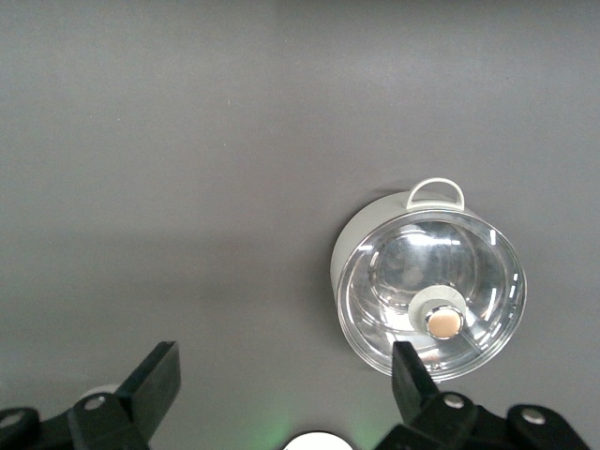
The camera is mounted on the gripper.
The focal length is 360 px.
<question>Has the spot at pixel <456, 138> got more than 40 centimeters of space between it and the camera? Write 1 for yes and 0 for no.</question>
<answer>1</answer>
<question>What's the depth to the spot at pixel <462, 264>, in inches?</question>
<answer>21.0 inches, roughly.</answer>
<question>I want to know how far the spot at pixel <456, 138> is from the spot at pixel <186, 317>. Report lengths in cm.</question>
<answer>~52.7 centimeters</answer>
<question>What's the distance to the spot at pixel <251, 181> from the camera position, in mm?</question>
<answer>I'd say 564 millimeters.</answer>
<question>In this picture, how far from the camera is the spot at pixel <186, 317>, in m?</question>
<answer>0.628 meters, roughly.</answer>
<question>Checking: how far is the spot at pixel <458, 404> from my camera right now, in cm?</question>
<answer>That's 10.2 centimeters.</answer>
